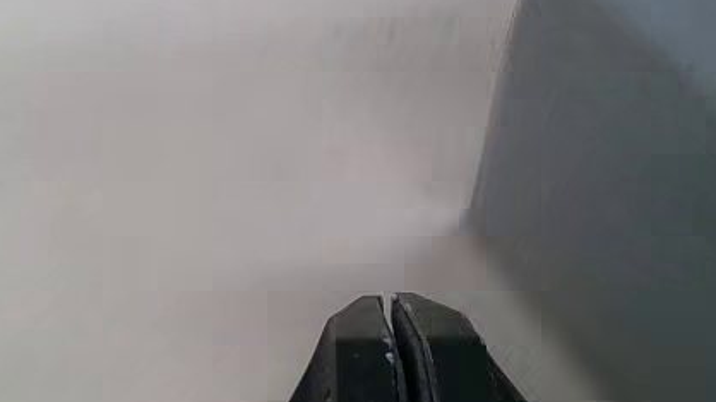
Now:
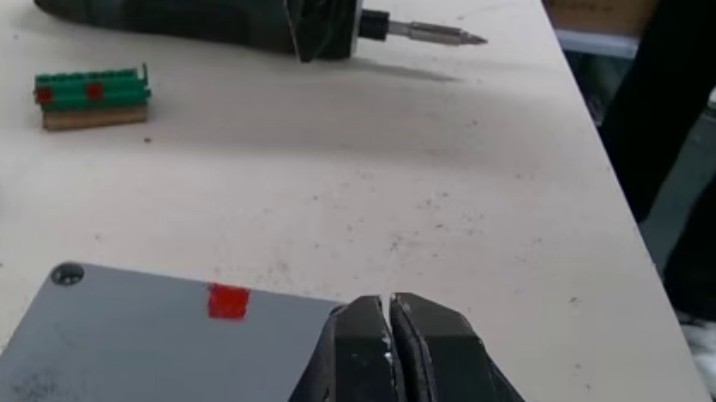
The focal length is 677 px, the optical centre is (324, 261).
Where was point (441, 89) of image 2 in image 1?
out of view
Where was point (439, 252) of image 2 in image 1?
out of view
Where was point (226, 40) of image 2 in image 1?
out of view
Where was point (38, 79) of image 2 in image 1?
out of view
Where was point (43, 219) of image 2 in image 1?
out of view
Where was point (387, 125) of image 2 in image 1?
out of view
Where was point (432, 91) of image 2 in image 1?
out of view
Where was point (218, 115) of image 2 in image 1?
out of view
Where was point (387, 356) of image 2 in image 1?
on the gripper
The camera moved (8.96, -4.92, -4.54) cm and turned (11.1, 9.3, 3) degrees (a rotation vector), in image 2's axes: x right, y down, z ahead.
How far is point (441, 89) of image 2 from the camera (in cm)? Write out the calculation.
Same point in image 1: out of view, so can't triangulate
Depth ≈ 34.9 cm
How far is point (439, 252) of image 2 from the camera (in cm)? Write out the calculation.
Same point in image 1: out of view, so can't triangulate
Depth ≈ 26.0 cm
